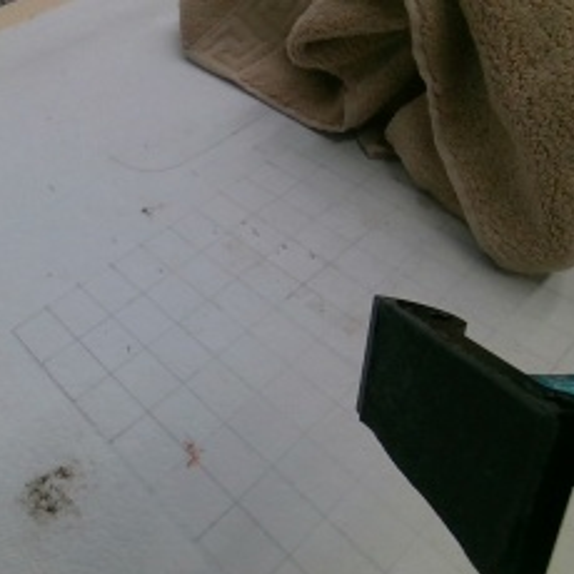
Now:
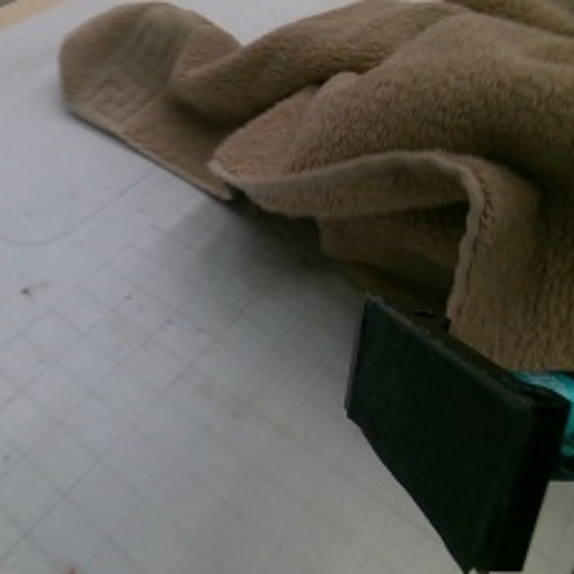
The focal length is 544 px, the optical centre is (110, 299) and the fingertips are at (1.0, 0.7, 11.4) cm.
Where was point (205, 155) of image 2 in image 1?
[323, 102]
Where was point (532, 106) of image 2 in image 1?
out of view
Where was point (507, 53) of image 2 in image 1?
out of view
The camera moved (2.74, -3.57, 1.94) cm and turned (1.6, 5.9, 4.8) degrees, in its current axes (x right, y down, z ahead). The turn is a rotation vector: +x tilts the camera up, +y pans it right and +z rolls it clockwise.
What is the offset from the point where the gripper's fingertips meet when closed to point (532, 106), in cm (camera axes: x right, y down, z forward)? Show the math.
In image 1: out of view, so can't triangulate
Depth by eye ≈ 17.9 cm
Right of the camera ≈ 14.1 cm
Down from the camera ≈ -6.5 cm
Offset = (right, down, depth) - fingertips = (14.1, -6.5, 17.9) - (1.0, 0.7, 11.4) = (13.1, -7.2, 6.5) cm
Between the fingers? no
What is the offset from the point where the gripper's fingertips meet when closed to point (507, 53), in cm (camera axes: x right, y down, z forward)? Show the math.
In image 1: out of view, so can't triangulate
Depth by eye ≈ 19.3 cm
Right of the camera ≈ 14.3 cm
Down from the camera ≈ -8.8 cm
Offset = (right, down, depth) - fingertips = (14.3, -8.8, 19.3) - (1.0, 0.7, 11.4) = (13.3, -9.5, 7.9) cm
Between the fingers? no
